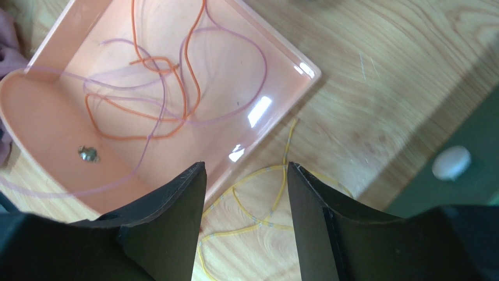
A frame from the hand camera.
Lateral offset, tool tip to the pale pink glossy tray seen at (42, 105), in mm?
Left 171 mm
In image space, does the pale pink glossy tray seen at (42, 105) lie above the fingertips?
Yes
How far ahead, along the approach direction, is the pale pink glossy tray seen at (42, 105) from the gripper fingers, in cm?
Approx. 7.3 cm
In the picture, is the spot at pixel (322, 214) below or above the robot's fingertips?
Below
